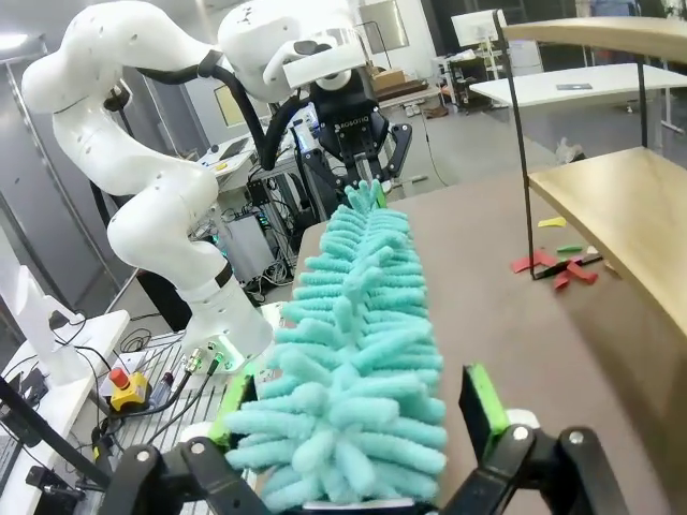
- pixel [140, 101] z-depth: 4.13 metres.
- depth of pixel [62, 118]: 0.52 metres.
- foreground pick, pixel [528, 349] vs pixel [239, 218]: Pixel [528, 349].
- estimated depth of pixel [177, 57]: 0.50 metres.
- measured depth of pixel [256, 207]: 2.38 metres.
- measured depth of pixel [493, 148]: 3.30 metres.
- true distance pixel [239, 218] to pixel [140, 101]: 3.20 metres.
